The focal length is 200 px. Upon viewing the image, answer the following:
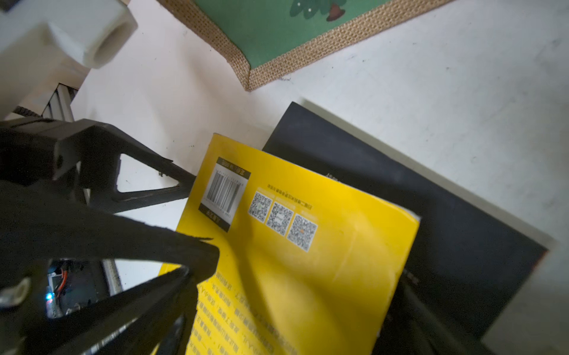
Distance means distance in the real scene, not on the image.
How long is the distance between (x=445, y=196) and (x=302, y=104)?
10.6 centimetres

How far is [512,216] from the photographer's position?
9.8 cm

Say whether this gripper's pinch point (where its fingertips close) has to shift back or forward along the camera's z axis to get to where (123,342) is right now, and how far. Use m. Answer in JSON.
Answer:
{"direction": "back", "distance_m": 0.032}

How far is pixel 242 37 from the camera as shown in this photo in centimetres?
15.1

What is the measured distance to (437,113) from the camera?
0.116m

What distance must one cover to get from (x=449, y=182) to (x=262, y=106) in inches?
5.45

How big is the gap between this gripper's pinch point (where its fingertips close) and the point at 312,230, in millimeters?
27

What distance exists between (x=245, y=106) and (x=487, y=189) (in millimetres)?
173

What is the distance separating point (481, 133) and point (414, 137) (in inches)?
1.22

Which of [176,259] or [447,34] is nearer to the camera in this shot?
[176,259]

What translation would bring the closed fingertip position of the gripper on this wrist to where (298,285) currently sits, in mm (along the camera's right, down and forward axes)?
(4, 0, 2)

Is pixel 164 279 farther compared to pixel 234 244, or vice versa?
pixel 234 244

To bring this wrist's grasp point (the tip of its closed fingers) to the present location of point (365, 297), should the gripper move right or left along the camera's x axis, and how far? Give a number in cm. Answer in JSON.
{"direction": "right", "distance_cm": 3.2}

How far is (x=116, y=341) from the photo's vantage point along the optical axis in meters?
0.063

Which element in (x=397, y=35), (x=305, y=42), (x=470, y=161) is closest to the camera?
(x=470, y=161)

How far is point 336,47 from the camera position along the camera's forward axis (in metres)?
0.149

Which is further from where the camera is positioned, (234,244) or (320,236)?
(234,244)

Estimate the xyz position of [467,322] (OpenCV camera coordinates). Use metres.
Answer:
(0.079, 0.062, 0.089)

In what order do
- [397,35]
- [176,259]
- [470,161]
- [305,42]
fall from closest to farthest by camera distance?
1. [176,259]
2. [470,161]
3. [397,35]
4. [305,42]

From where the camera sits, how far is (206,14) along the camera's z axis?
13.0 centimetres

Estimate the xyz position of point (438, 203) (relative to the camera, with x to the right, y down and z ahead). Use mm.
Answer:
(74, 14, 99)

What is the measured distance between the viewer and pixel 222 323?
0.370 ft

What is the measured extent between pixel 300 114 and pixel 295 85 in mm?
35

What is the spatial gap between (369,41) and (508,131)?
9.6 cm

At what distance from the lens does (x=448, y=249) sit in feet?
0.316

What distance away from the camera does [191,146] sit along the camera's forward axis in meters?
0.200

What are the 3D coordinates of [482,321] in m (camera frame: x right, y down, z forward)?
(0.084, 0.060, 0.087)
